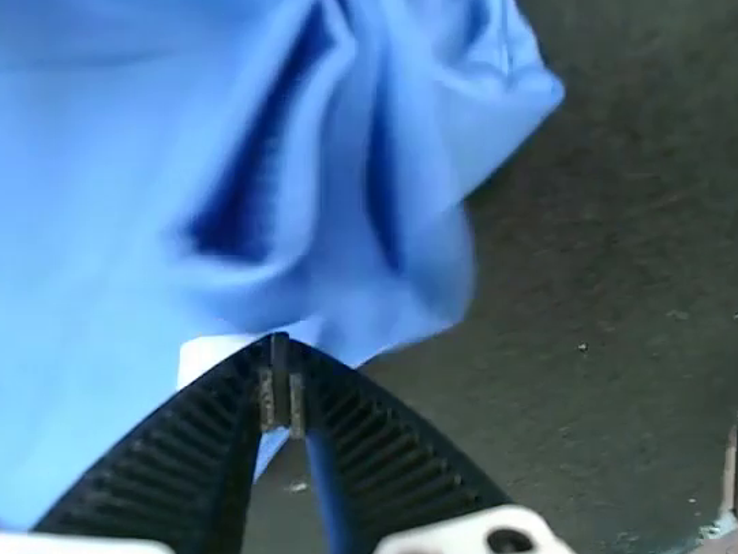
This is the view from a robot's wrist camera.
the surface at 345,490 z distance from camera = 9.0cm
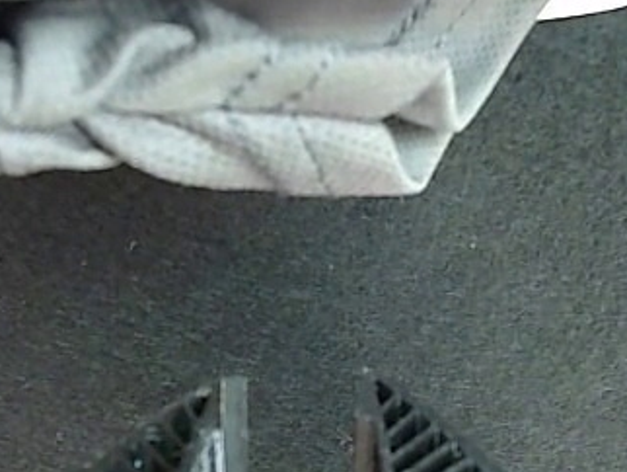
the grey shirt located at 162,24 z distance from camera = 9.7cm
